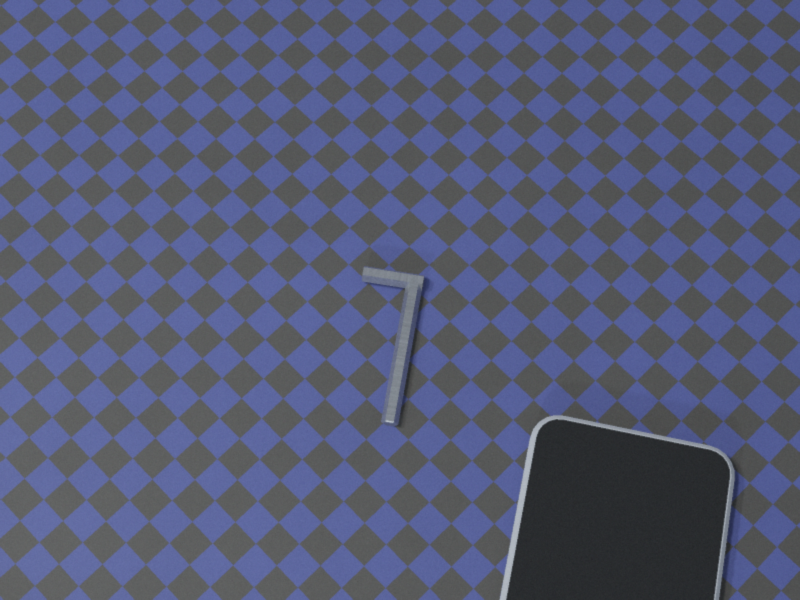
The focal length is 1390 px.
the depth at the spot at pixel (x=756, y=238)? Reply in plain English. I'd estimate 21.7 inches.
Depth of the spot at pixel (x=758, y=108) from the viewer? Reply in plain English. About 22.6 inches from the camera.
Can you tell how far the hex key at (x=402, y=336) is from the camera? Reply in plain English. It's roughly 20.9 inches from the lens.
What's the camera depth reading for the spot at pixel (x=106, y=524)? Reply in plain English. Roughly 20.1 inches.
